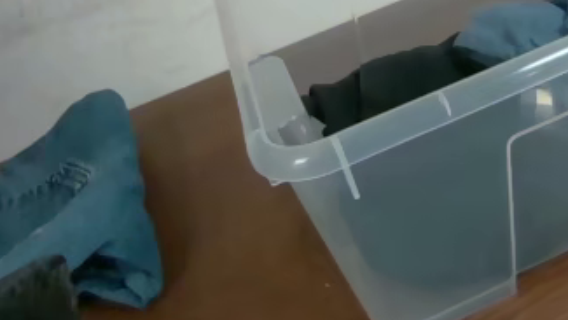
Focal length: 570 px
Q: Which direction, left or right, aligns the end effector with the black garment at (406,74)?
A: right
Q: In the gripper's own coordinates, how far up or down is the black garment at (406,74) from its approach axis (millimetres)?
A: 99 millimeters down
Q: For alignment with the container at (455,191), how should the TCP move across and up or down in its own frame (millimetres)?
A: 41 millimeters right, 71 millimeters down
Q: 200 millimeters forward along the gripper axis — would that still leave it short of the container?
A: no
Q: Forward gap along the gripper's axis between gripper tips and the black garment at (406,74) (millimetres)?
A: 291 millimeters
